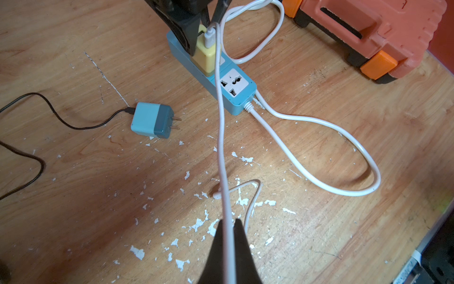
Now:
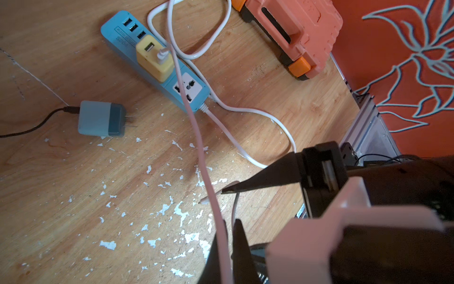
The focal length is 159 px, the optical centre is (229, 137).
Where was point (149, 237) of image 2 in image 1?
[178, 256]
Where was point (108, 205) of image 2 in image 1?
[144, 207]
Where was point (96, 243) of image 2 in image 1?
[127, 247]
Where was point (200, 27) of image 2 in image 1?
[250, 38]
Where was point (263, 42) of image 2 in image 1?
[323, 44]
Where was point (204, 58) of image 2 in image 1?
[253, 65]
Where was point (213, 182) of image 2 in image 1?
[258, 203]
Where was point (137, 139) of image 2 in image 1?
[180, 142]
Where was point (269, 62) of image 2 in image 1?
[333, 65]
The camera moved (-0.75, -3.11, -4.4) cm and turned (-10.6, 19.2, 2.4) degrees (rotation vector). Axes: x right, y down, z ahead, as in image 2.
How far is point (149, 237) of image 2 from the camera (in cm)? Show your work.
In image 1: (178, 256)
Lens distortion: small, but non-square pixels can throw off triangulation
Depth ≈ 23.3 cm
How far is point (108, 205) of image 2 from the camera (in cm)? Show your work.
In image 1: (144, 207)
Lens distortion: small
Corrected for the turn = (144, 207) rotated by (10.6, -19.2, -2.4) degrees = (71, 193)
Disparity in x = 71 − 108 = -37 px
Pixels from centre = 71 − 229 = -158 px
Depth = (focal length × move right − pixels from centre × move ahead) / disparity = (159 × (-0.75) − (-158) × (-4.4)) / (-37) = (-119.25 − 695.2) / (-37) = -814.45 / (-37) = 22.0 cm
